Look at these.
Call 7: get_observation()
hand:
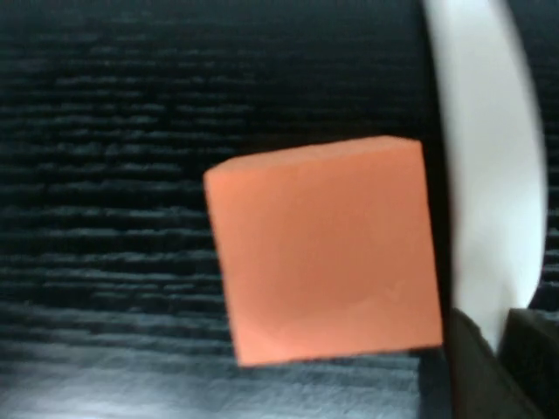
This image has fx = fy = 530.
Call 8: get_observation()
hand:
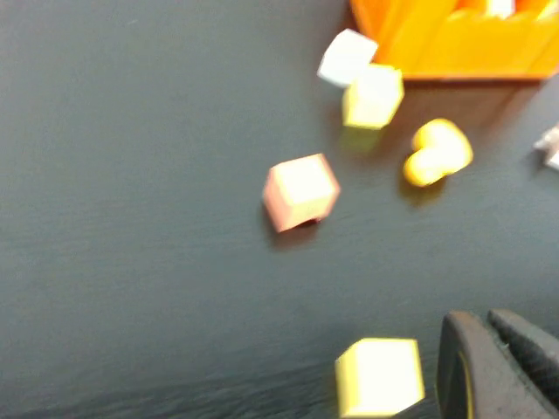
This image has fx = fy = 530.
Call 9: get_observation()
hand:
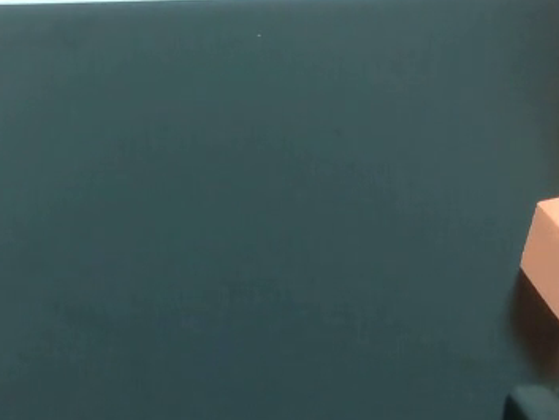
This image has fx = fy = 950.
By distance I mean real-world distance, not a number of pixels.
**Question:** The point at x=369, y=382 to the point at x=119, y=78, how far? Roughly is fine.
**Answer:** around 26cm

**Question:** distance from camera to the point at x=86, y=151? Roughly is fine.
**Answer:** around 50cm

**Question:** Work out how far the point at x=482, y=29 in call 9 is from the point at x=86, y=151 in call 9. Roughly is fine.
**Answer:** around 27cm

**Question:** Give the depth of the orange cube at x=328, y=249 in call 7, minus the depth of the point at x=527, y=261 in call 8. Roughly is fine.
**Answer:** -35cm

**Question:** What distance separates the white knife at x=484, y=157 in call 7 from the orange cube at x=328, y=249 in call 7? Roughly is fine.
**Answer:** around 5cm

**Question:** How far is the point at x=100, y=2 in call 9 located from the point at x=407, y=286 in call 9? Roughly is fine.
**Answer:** around 32cm

